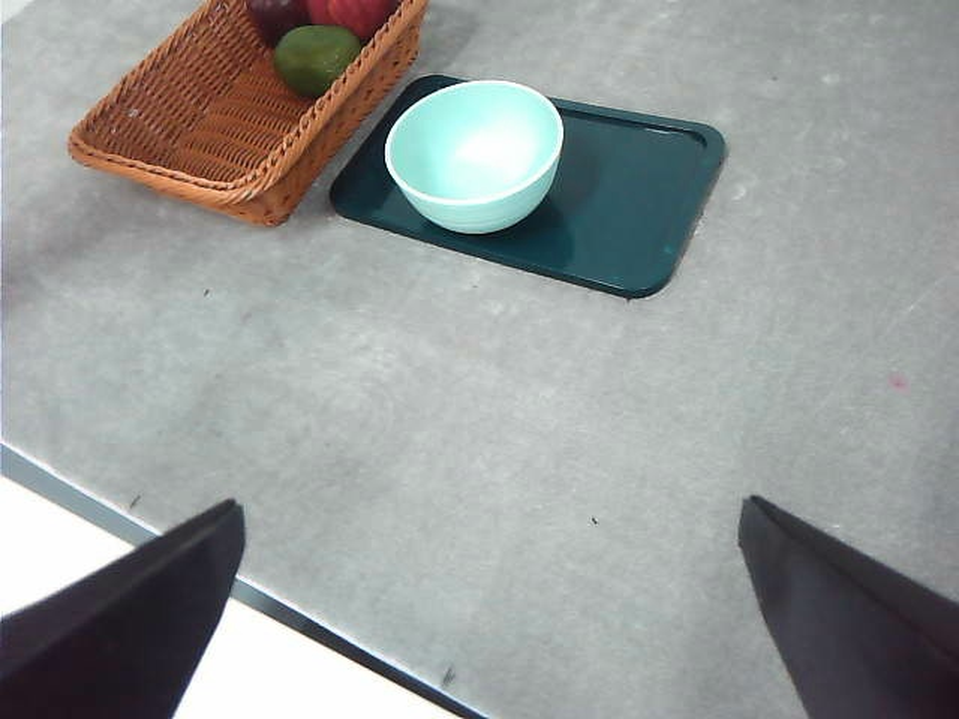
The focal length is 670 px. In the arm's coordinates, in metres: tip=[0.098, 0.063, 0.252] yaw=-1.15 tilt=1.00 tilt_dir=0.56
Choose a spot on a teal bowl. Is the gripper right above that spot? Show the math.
Teal bowl: at (471, 150)
Where the gripper would land: (592, 713)
Offset right in the image ≈ -0.059 m
Offset up in the image ≈ 0.368 m
Image right, in the arm's axes = (cos(yaw), sin(yaw)) = (cos(-1.15), sin(-1.15)) = (0.408, -0.913)
Image up, in the arm's axes = (-sin(yaw), cos(yaw)) = (0.913, 0.408)
Move = offset right × image right + offset up × image up = -0.059 × (0.408, -0.913) + 0.368 × (0.913, 0.408) = (0.312, 0.204) m
Goal = tip + move = (0.098, 0.063) + (0.312, 0.204) = (0.410, 0.267) m
Length of the move = √(0.312² + 0.204²) = 0.373 m
Lined up (within 0.02 m)? 0.373 ≥ 0.02, so no
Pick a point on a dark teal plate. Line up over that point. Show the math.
Dark teal plate: at (610, 228)
Where the gripper would land: (592, 713)
Offset right in the image ≈ 0.037 m
Offset up in the image ≈ 0.295 m
Image right, in the arm's axes = (cos(yaw), sin(yaw)) = (cos(-1.15), sin(-1.15)) = (0.408, -0.913)
Image up, in the arm's axes = (-sin(yaw), cos(yaw)) = (0.913, 0.408)
Move = offset right × image right + offset up × image up = 0.037 × (0.408, -0.913) + 0.295 × (0.913, 0.408) = (0.284, 0.087) m
Goal = tip + move = (0.098, 0.063) + (0.284, 0.087) = (0.382, 0.150) m
Length of the move = √(0.284² + 0.087²) = 0.297 m
Lined up before the move (within 0.02 m)? 0.297 ≥ 0.02, so no
